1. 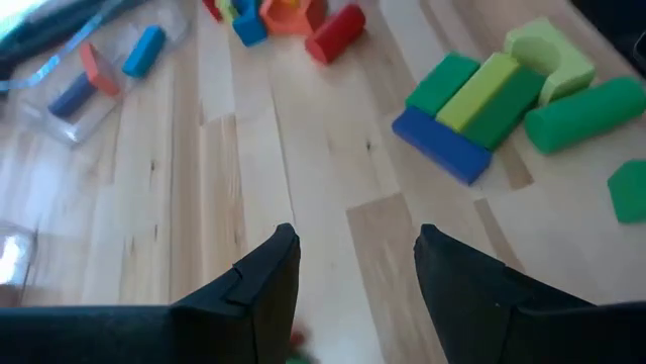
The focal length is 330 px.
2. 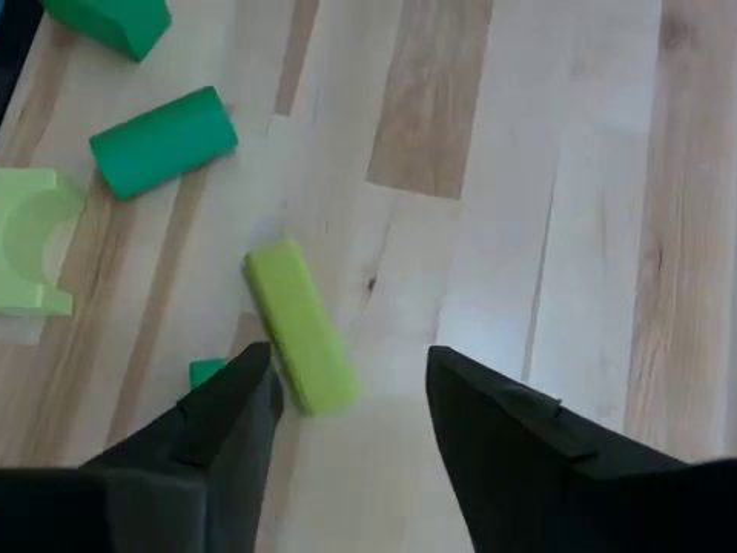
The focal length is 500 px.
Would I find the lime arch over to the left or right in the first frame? right
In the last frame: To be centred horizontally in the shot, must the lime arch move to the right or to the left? right
